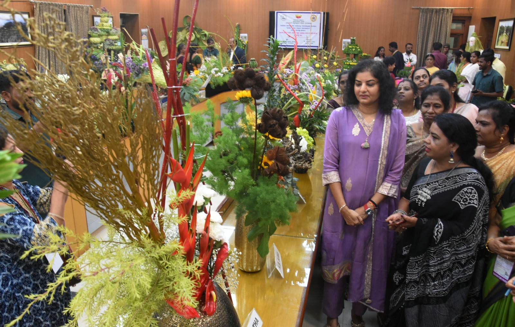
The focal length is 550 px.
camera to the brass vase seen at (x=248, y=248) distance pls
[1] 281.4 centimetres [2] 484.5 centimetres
1
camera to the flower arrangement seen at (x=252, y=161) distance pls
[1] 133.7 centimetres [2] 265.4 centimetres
2
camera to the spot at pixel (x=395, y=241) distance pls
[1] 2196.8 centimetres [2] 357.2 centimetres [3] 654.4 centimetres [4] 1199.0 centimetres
2
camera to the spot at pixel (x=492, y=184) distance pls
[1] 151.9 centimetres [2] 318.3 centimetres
2
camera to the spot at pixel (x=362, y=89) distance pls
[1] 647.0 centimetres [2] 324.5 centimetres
2
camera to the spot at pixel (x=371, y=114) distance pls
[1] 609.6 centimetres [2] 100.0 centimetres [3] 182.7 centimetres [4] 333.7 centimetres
4
